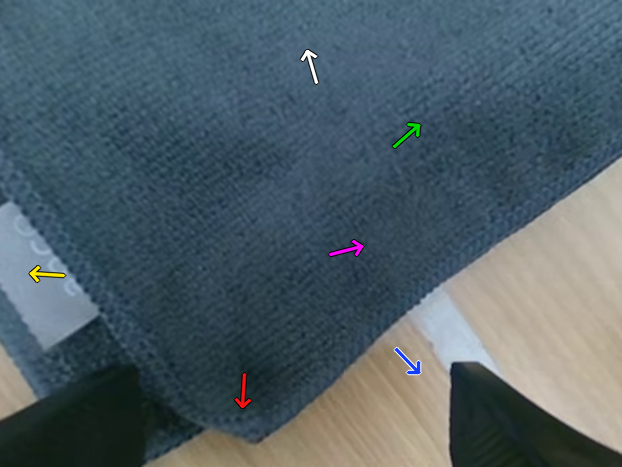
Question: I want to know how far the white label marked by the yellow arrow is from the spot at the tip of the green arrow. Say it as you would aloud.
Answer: four inches

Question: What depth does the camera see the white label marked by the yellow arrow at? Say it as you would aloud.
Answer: five inches

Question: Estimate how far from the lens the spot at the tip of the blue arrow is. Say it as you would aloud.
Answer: six inches

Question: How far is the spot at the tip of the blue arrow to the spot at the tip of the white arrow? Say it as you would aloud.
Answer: three inches

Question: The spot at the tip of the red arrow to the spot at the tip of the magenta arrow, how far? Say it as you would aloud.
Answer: two inches

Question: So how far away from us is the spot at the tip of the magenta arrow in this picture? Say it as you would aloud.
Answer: five inches

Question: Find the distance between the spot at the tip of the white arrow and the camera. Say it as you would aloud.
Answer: five inches

